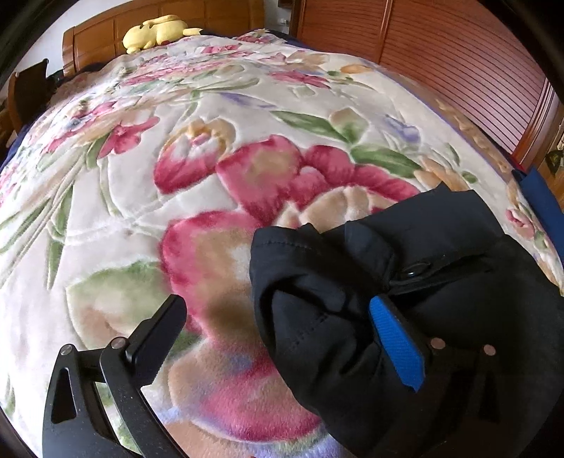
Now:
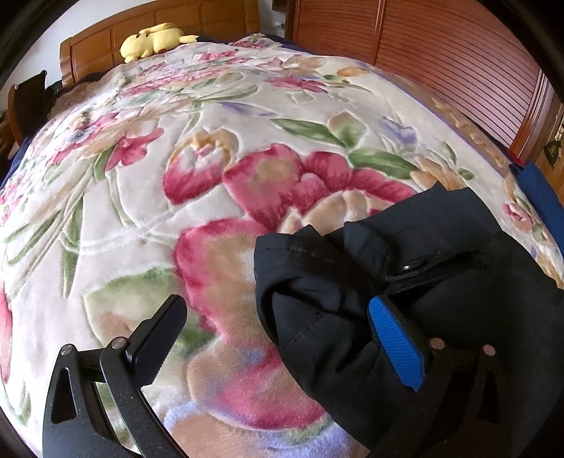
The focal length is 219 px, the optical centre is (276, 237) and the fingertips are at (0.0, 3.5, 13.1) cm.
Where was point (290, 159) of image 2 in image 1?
[289, 151]
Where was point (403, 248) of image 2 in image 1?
[405, 247]
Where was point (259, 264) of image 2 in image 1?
[258, 259]
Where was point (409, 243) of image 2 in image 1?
[411, 242]
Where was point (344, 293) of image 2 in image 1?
[348, 293]
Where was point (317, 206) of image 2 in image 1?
[316, 201]
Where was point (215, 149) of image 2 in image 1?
[210, 139]
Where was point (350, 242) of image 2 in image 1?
[352, 242]
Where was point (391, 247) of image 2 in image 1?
[394, 250]
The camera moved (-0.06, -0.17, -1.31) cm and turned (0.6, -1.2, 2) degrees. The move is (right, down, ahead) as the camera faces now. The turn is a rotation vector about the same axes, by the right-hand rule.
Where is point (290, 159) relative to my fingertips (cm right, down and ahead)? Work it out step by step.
In image 1: (289, 151)
Lens distortion: small
Corrected for the turn = (289, 151) rotated by (-0.6, 1.2, -2) degrees = (291, 153)
Disparity in y = 153 − 159 = -6 px, too small to triangulate
Depth ≈ 21.8 cm
Right of the camera ≈ 1.5 cm
Down from the camera ≈ -8.3 cm
Offset = (right, down, depth) − fingertips = (1.5, -8.3, 21.8) − (0.0, 3.5, 13.1) = (1.5, -11.8, 8.7) cm
Would the fingertips close on that exact spot? no
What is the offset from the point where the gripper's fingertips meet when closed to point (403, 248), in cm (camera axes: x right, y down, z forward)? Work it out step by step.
In image 1: (405, 247)
Lens distortion: too large to triangulate
Depth ≈ 14.6 cm
Right of the camera ≈ 9.7 cm
Down from the camera ≈ 0.8 cm
Offset = (right, down, depth) − fingertips = (9.7, 0.8, 14.6) − (0.0, 3.5, 13.1) = (9.7, -2.7, 1.5) cm
Would the fingertips close on that exact spot? no
